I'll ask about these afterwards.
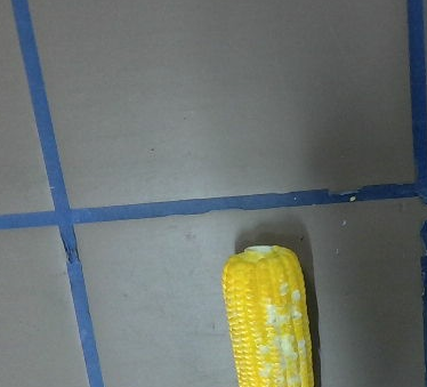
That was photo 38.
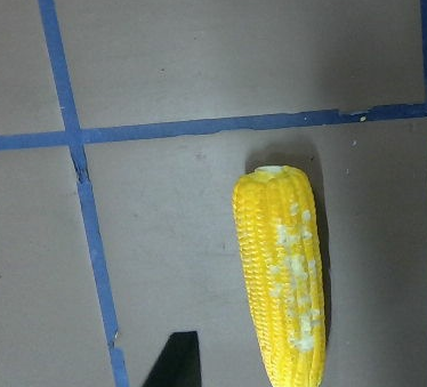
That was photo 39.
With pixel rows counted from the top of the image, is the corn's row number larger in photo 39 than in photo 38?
no
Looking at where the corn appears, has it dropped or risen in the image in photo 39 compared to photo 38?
risen
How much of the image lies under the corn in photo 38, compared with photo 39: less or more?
less
